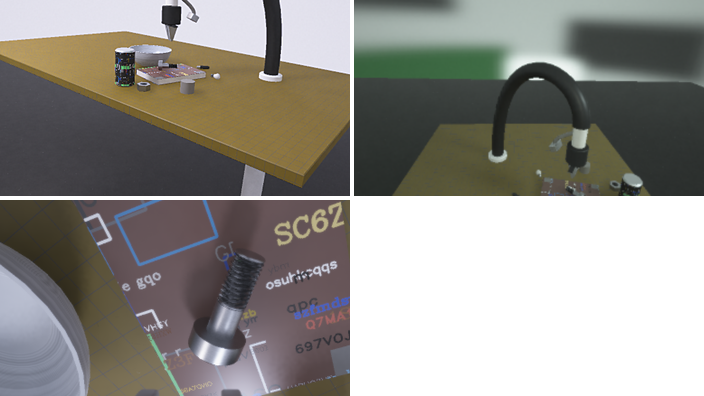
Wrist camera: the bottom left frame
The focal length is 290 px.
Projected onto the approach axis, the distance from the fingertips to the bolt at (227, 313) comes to 3.2 inches.
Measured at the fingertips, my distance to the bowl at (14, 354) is 8.9 inches.
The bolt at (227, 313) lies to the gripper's right.
